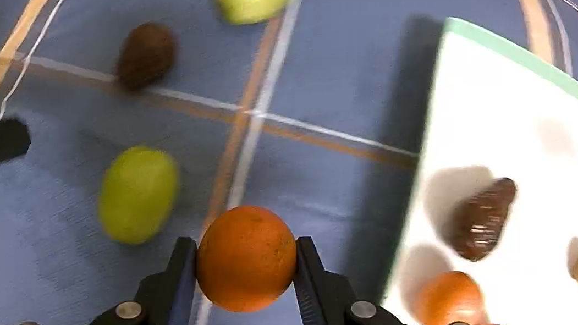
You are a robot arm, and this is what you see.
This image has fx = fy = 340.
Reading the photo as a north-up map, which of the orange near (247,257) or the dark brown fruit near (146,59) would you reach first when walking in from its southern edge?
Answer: the orange
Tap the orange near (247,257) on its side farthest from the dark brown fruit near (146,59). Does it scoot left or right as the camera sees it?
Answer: left
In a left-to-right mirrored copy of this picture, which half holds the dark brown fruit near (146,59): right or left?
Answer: right
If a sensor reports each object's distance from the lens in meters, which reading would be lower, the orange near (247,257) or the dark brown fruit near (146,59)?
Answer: the orange
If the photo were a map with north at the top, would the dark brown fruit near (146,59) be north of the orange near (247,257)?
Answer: yes
